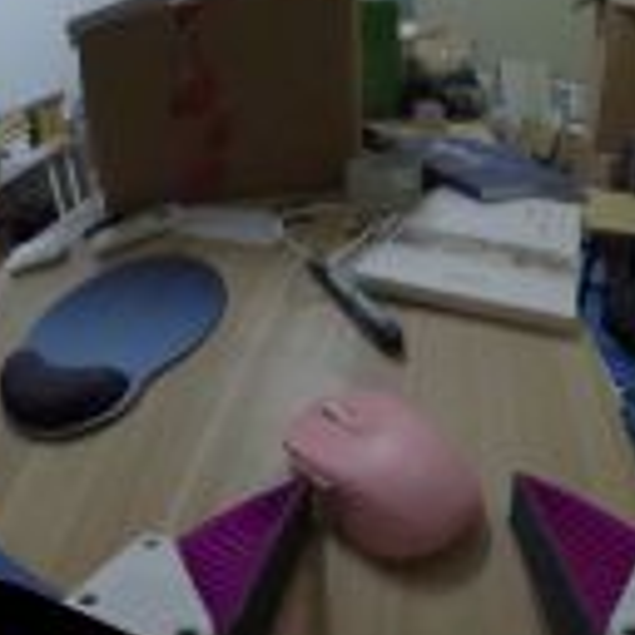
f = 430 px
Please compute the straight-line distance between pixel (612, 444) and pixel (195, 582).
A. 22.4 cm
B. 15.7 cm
A.
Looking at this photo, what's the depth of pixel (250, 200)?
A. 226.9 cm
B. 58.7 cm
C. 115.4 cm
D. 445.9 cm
B.
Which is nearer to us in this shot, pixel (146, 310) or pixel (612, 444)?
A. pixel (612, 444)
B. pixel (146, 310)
A.
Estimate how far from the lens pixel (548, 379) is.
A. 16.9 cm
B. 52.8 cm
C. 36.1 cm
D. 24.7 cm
D.
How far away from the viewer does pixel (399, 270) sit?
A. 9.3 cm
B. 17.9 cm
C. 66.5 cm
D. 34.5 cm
D.
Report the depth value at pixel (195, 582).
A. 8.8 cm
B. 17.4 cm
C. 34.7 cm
A.
